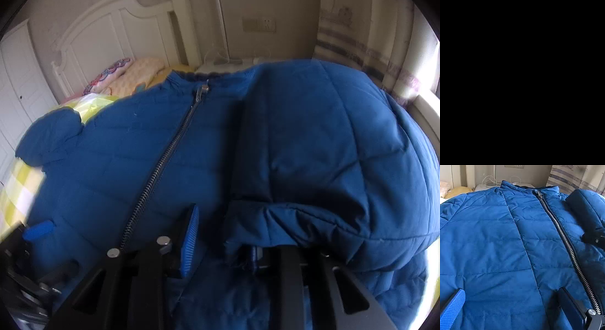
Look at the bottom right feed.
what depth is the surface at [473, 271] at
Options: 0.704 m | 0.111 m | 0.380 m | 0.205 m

0.111 m

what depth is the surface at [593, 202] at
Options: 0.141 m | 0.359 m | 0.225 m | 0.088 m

0.225 m

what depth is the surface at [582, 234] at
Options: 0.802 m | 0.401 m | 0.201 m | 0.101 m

0.201 m

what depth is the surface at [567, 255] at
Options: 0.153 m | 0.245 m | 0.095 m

0.153 m

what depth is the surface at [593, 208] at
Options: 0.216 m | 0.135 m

0.216 m

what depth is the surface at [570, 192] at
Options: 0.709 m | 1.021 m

0.709 m

